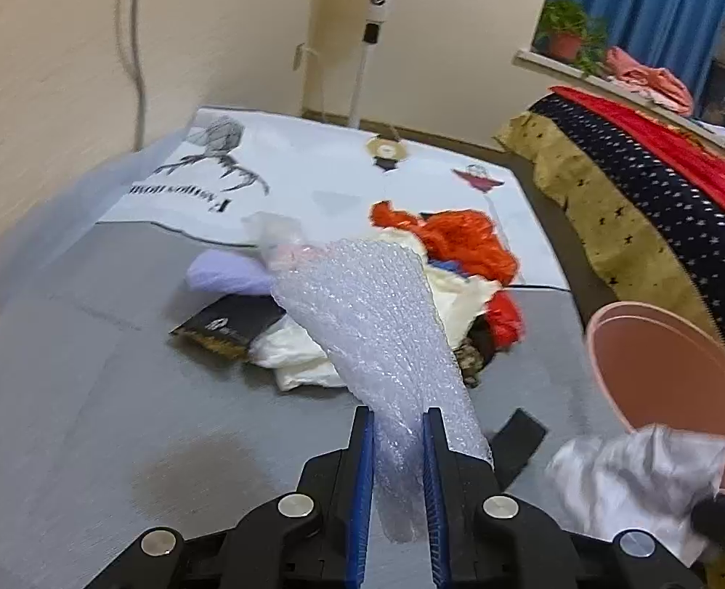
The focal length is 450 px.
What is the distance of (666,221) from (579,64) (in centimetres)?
140.7

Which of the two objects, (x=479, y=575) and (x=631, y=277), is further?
(x=631, y=277)

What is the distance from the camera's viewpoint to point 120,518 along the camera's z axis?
0.182m

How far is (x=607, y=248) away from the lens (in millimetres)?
693

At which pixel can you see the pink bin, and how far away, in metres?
(676, 372), 0.438 metres

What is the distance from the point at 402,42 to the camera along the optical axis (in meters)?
1.433

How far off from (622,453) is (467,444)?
0.315 ft

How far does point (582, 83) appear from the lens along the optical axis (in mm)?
1464

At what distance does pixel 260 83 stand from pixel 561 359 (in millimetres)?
892

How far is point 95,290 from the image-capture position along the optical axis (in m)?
0.306

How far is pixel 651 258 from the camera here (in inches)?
22.14

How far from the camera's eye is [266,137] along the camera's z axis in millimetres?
586

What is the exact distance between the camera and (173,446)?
224 millimetres

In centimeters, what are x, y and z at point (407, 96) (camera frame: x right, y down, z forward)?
(15.9, -74.7, 156.3)

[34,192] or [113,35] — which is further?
[113,35]

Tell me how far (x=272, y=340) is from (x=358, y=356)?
0.151 meters

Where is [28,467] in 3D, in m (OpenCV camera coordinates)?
(-0.190, 0.093, 0.186)

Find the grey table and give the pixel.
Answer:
(73, 416)

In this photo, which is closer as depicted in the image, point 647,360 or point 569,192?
point 647,360
